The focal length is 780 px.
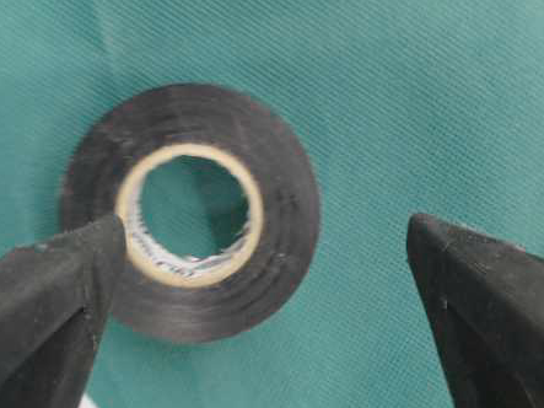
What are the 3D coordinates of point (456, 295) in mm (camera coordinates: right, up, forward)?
(31, -16, 133)

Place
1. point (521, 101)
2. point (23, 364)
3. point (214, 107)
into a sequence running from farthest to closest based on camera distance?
point (521, 101), point (214, 107), point (23, 364)

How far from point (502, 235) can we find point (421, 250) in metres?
0.071

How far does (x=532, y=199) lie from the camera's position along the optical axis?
21.4 cm

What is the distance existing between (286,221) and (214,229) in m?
0.028

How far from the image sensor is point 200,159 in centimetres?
21.0

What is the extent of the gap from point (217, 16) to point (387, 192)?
0.065 m

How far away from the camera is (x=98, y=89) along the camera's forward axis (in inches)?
8.20

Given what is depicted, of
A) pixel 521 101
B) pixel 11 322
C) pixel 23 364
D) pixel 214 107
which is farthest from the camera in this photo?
pixel 521 101

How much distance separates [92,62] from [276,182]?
6.0 cm

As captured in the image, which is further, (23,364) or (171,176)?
(171,176)

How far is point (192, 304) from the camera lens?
0.653 ft

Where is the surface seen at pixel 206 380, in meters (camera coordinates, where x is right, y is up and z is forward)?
(-0.019, -0.050, 0.222)

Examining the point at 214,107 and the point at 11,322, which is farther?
the point at 214,107

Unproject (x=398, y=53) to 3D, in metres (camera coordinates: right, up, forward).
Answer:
(0.033, 0.040, 0.208)

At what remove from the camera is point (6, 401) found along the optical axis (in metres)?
0.131

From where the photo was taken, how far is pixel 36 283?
12.1cm

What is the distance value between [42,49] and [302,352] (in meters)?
0.109

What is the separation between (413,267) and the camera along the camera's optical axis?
6.41 inches

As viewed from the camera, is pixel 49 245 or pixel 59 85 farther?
pixel 59 85

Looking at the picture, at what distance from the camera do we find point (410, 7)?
206 mm

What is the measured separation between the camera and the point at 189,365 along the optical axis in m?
0.221
